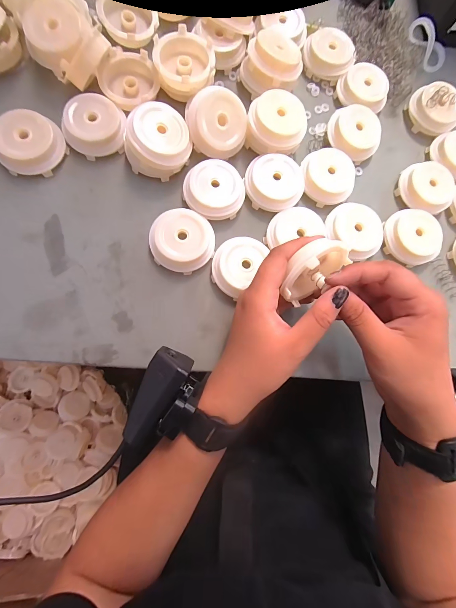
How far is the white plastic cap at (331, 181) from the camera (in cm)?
28.6
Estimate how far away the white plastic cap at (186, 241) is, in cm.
25.7
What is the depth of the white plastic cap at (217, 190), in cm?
26.7
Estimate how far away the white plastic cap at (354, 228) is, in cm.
28.0
